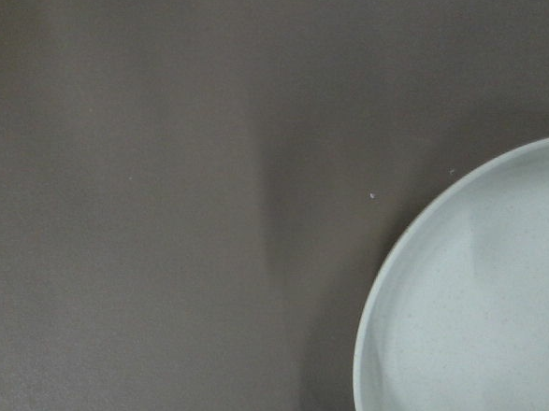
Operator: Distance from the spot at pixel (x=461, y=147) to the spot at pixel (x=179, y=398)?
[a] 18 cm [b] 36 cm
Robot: [a]
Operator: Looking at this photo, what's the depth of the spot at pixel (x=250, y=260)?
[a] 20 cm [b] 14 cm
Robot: [a]
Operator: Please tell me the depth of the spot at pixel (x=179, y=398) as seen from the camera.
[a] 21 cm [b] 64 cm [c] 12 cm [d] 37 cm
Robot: [a]
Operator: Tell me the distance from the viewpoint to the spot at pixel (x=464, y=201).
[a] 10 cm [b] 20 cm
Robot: [b]
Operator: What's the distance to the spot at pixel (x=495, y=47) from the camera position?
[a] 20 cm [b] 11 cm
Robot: [a]
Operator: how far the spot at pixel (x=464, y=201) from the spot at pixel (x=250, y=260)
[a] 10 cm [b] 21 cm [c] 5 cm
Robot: [a]
